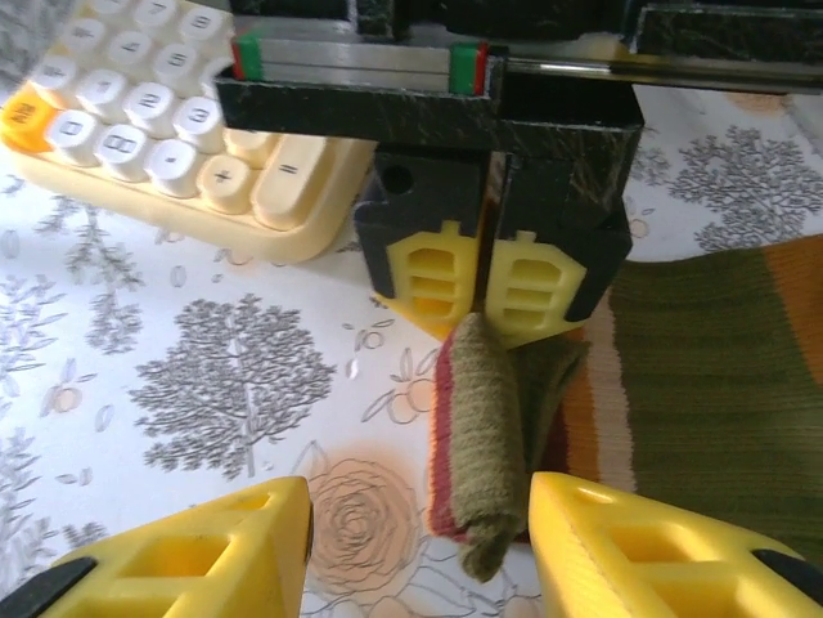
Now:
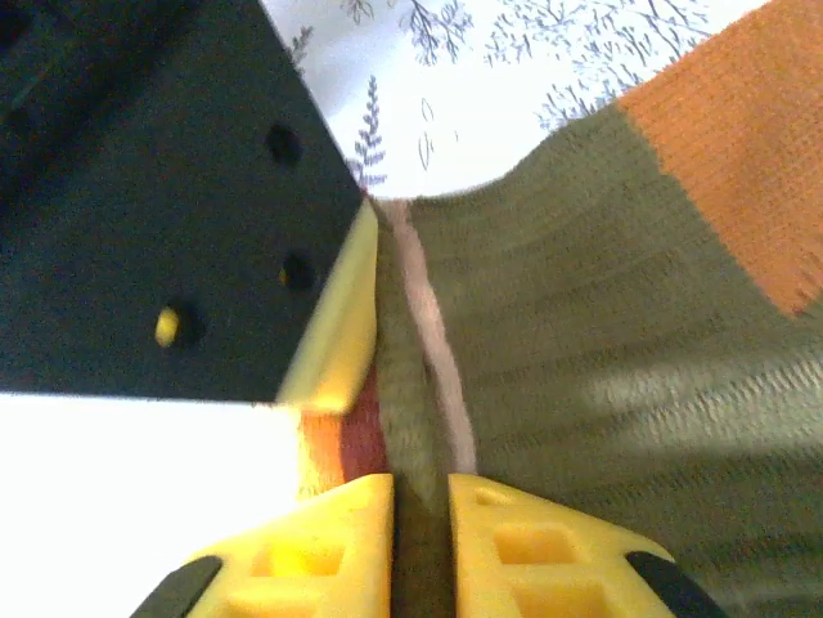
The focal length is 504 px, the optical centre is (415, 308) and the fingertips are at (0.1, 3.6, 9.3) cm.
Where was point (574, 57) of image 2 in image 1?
[724, 212]
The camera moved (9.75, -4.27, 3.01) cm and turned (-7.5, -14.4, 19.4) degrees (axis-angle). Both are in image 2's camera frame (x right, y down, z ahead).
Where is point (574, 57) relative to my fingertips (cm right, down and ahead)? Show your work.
Match in image 1: (724, 212)
Lens distortion: small
Corrected for the turn = (724, 212) rotated by (7.5, 14.4, -19.4) degrees = (876, -39)
Shift in x = 876 - 574 = 302 px
Pixels from centre = 876 - 415 = 461 px
Depth = (focal length * move right - pixels from centre * move ahead) / shift = (504 * 9.75 - 461 * 3.01) / 302 = (4914 - 1387.61) / 302 = 3526.39 / 302 = 11.7 cm
Right of the camera = (x - centre x) * depth / focal length = (574 - 415) * 11.7 / 504 = 3.7 cm
Down from the camera = (y - centre y) * depth / focal length = (57 - 308) * 11.7 / 504 = -5.8 cm
Offset = (right, down, depth) - fingertips = (3.7, -5.8, 11.7) - (0.1, 3.6, 9.3) = (3.6, -9.4, 2.4) cm
Between the fingers? no
